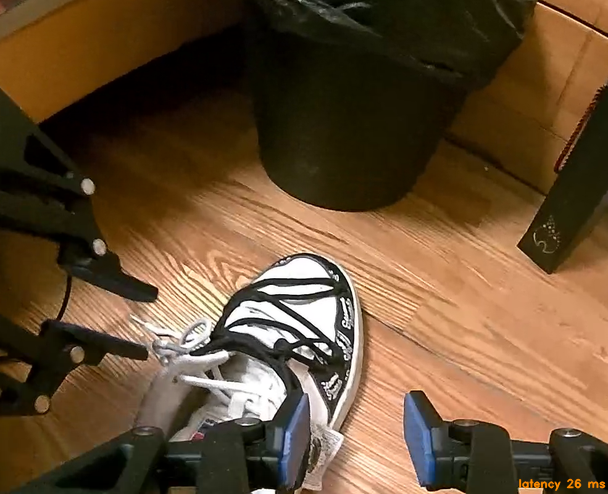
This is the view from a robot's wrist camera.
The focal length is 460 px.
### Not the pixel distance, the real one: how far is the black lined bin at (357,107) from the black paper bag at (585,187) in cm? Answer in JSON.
{"value_cm": 22.6}

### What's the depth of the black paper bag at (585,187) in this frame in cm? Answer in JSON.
{"value_cm": 37.3}

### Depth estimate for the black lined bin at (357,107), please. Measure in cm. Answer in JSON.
{"value_cm": 36.5}

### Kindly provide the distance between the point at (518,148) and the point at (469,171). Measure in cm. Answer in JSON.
{"value_cm": 7.3}

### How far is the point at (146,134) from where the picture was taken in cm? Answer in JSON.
{"value_cm": 54.0}

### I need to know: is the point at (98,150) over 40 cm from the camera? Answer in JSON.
{"value": true}

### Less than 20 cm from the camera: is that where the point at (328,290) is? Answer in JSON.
{"value": false}

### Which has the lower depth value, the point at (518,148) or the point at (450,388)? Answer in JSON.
{"value": "point at (450,388)"}

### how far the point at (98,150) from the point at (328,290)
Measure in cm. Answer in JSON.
{"value_cm": 35.8}

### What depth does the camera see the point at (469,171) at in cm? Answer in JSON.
{"value_cm": 55.4}

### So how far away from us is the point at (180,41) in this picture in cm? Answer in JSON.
{"value_cm": 49.8}

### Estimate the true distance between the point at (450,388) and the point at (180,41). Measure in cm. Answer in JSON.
{"value_cm": 47.5}

